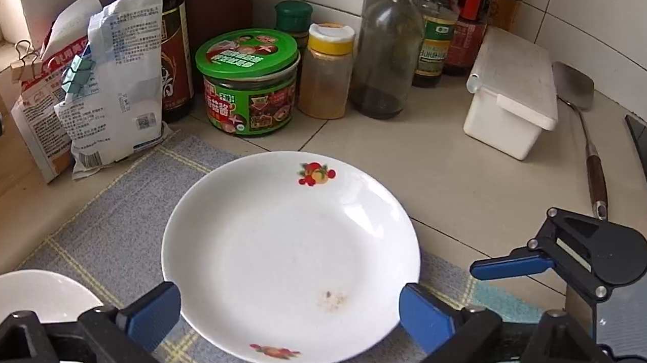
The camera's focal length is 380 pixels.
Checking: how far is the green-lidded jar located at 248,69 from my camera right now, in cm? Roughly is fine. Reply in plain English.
The depth of the green-lidded jar located at 248,69 is 32cm.

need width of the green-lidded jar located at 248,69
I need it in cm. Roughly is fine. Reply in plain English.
Width-wise, the green-lidded jar located at 248,69 comes in at 9cm.

